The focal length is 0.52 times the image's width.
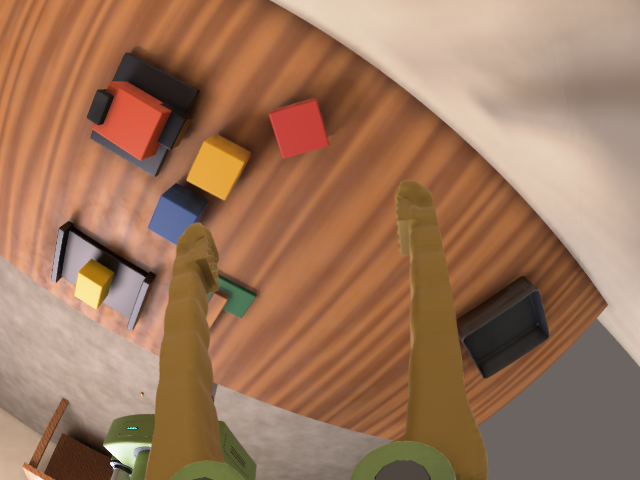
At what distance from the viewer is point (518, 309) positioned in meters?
0.51

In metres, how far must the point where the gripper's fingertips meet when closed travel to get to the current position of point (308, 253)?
0.27

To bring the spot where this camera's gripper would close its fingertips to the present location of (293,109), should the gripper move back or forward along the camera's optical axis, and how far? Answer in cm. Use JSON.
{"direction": "forward", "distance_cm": 13.6}

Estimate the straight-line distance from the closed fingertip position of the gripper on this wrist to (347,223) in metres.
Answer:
0.25

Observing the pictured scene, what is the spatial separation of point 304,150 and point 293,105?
0.05 meters

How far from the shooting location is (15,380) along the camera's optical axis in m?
1.90

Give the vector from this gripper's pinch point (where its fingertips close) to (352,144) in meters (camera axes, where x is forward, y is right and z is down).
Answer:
(0.204, 0.047, -0.103)

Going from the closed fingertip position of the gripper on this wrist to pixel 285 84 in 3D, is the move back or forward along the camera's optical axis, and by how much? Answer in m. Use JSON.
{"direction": "forward", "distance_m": 0.169}

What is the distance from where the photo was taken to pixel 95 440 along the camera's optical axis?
2254 mm

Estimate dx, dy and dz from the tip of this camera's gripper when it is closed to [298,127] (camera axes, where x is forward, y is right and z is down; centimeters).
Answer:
(14.5, -1.3, -10.3)

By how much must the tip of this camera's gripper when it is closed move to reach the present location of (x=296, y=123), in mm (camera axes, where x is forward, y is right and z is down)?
(143, -15, -107)

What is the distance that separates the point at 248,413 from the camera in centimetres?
195.9

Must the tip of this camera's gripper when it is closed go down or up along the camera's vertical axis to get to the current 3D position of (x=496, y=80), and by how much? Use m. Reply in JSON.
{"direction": "up", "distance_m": 0.076}

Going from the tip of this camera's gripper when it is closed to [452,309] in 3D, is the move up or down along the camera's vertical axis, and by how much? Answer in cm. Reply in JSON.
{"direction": "down", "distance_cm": 2.8}

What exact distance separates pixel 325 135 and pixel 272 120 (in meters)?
0.06

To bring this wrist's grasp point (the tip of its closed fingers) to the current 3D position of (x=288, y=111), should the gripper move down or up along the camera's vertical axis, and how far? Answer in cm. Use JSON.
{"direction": "up", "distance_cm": 11.8}

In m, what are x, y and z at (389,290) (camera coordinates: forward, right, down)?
(0.472, 0.101, 0.074)

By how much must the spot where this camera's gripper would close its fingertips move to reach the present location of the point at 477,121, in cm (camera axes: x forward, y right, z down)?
(8.1, 14.6, -9.4)

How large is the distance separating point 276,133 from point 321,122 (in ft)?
0.15

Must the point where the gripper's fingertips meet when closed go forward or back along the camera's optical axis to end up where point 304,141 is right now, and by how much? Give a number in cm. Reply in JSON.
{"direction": "forward", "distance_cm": 15.2}
